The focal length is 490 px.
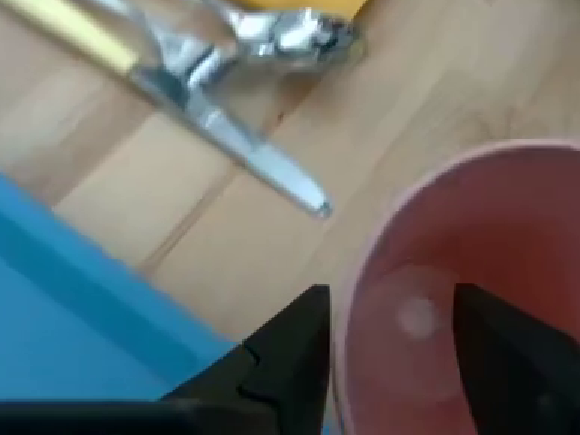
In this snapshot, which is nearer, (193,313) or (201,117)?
(193,313)

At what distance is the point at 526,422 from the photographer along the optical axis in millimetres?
66

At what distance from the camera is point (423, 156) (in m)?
0.220

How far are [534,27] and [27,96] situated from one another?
0.850 ft

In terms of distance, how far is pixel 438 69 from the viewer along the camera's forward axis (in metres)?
0.243

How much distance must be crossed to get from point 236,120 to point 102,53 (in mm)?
65

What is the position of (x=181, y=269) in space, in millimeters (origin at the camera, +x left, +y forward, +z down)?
(41, 190, 20)

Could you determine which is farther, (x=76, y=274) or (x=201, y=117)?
(x=201, y=117)

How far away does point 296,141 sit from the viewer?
8.56 inches

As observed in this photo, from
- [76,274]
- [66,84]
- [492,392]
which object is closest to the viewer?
[492,392]

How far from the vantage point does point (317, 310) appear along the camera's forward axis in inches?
3.53

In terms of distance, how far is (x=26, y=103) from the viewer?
0.703 feet

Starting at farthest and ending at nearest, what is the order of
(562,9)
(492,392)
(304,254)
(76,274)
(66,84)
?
(562,9) > (66,84) > (304,254) > (76,274) > (492,392)

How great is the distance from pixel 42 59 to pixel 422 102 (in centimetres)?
17.4

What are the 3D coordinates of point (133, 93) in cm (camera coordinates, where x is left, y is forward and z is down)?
(6.8, 22.1, -5.4)

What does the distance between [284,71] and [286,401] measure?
182mm

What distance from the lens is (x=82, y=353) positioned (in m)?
0.174

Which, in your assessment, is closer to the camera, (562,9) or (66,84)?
(66,84)

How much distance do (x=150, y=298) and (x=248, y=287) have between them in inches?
1.52

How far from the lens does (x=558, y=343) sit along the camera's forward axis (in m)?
0.069

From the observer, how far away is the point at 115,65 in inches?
8.65

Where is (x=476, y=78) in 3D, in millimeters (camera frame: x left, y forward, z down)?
(-96, 243, -72)

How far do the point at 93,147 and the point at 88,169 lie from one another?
0.035 ft
